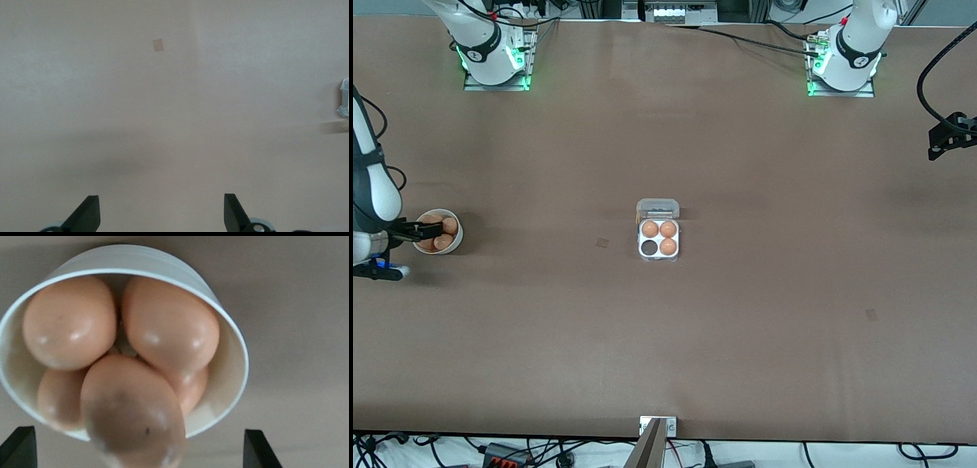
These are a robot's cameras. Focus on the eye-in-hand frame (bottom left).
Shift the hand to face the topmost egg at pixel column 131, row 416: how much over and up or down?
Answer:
Left 0.3 centimetres; up 1.8 centimetres
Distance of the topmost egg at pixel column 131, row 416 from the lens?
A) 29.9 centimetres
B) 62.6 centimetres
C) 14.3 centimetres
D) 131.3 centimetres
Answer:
C
